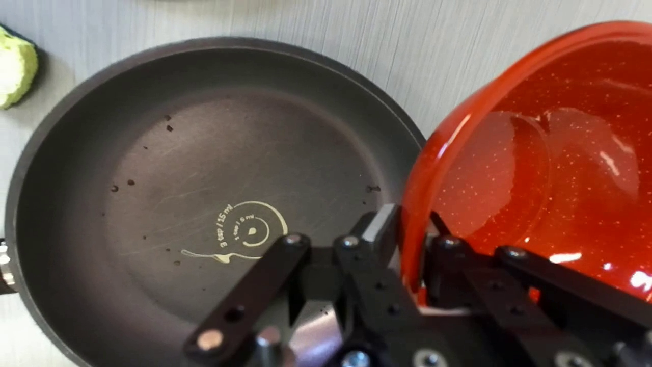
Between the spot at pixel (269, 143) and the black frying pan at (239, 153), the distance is 2.5 cm.
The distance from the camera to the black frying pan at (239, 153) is 30.0 cm.
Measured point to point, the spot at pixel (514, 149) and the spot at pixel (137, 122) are 25.5 cm apart.
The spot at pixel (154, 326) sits 34.5 cm from the camera.
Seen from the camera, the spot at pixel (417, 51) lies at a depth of 29.0 cm.
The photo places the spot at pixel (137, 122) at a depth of 27.6 cm.
